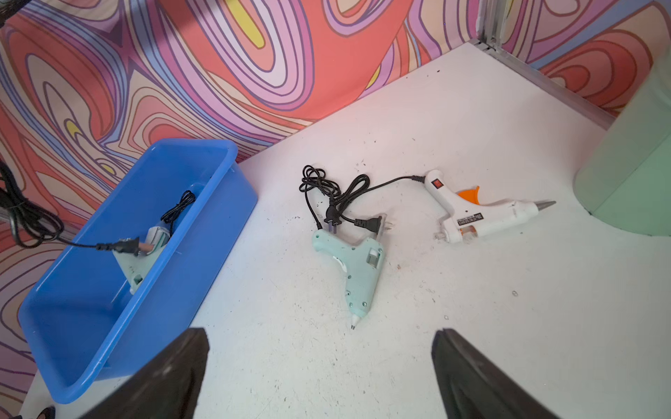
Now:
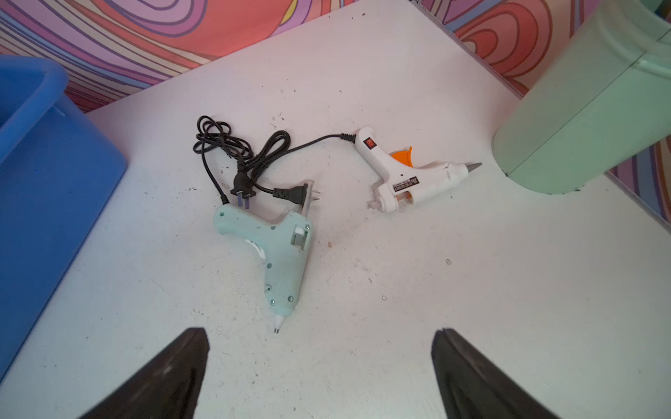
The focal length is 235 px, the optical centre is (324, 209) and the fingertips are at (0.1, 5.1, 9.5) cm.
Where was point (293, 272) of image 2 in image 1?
[367, 283]
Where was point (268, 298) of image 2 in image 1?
[348, 301]
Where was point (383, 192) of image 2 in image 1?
[448, 225]
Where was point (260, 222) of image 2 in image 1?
[344, 244]
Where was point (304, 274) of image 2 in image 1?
[376, 288]
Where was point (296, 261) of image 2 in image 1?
[369, 275]
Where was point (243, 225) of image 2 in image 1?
[331, 245]
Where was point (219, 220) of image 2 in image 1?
[315, 240]
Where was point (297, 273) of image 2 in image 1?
[371, 285]
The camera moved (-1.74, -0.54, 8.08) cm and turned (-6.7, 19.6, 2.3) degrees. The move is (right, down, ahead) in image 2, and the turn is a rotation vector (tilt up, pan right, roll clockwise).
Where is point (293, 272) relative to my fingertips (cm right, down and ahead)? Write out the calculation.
In image 1: (367, 283)
Lens distortion: small, but non-square pixels can throw off triangulation
Depth by eye ≈ 24.3 cm
Right of the camera ≈ -3.2 cm
Down from the camera ≈ 6.1 cm
From the fingertips = (right, down, depth) - fingertips = (-3.2, 6.1, 24.3) - (0.1, 5.1, 9.5) = (-3.3, 1.0, 14.8) cm
Is that point where the fingertips would close? no
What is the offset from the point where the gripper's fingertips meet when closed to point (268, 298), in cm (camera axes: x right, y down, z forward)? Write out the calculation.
In image 1: (348, 301)
Lens distortion: small, but non-square pixels can throw off triangulation
Depth by eye ≈ 23.5 cm
Right of the camera ≈ -5.5 cm
Down from the camera ≈ 8.3 cm
From the fingertips = (right, down, depth) - fingertips = (-5.5, 8.3, 23.5) - (0.1, 5.1, 9.5) = (-5.6, 3.2, 14.0) cm
Is that point where the fingertips would close? no
